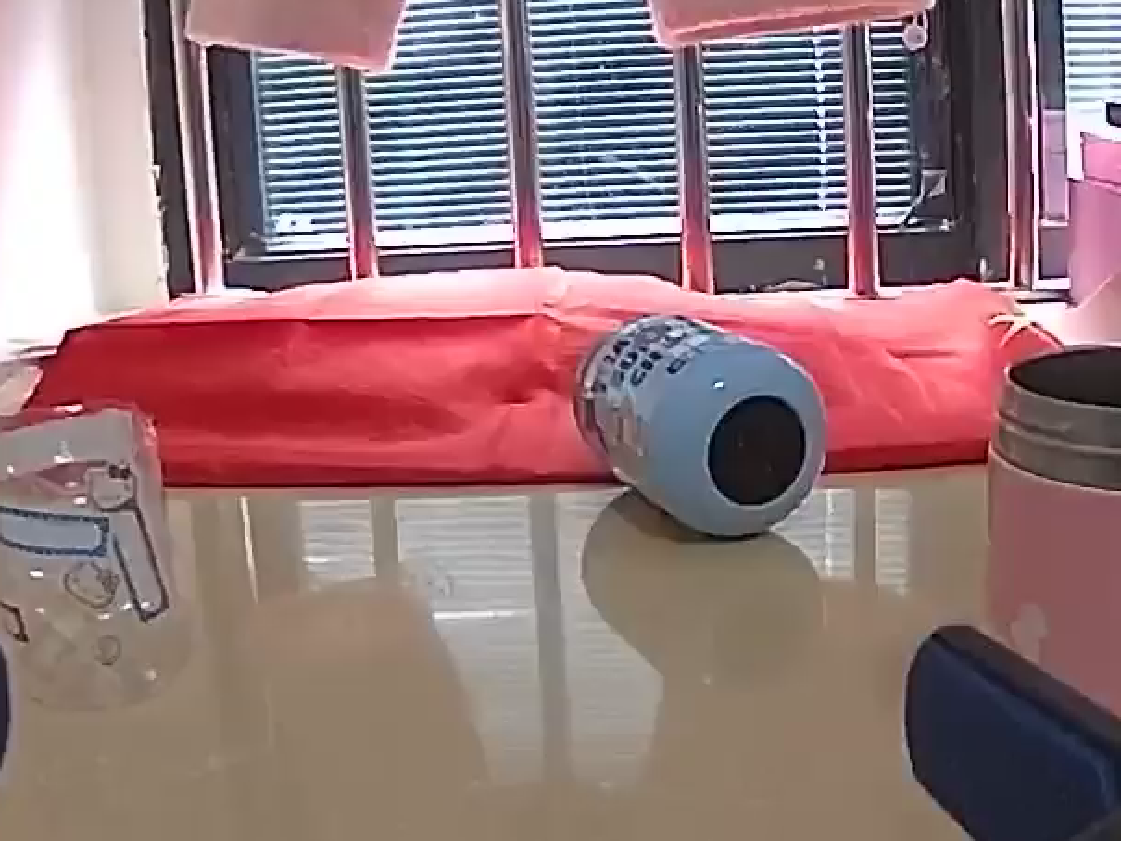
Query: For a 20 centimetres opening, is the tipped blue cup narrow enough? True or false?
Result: True
